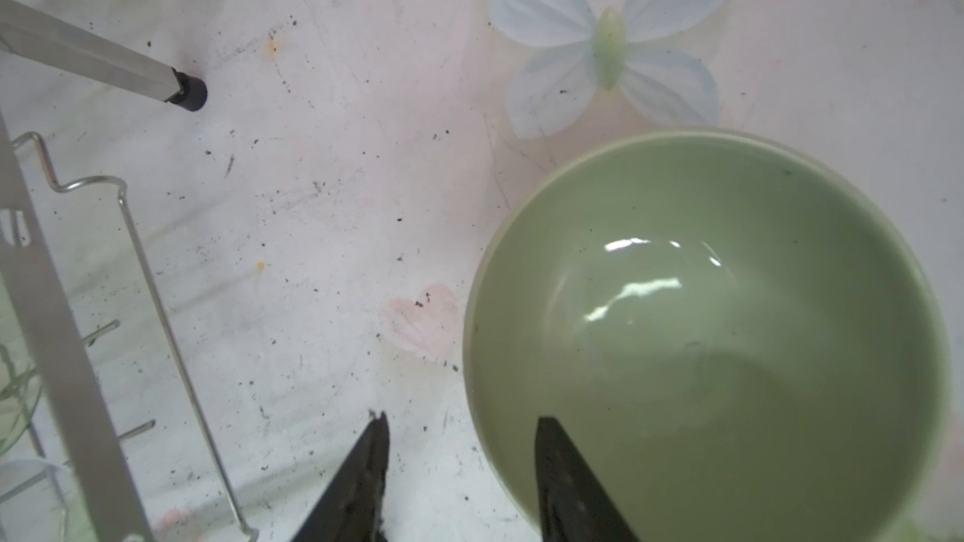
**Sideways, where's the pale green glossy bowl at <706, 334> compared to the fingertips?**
The arm's lateral step to align the jaws with the pale green glossy bowl at <706, 334> is 0.089 m right.

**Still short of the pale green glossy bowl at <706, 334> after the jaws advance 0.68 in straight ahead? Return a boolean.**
True

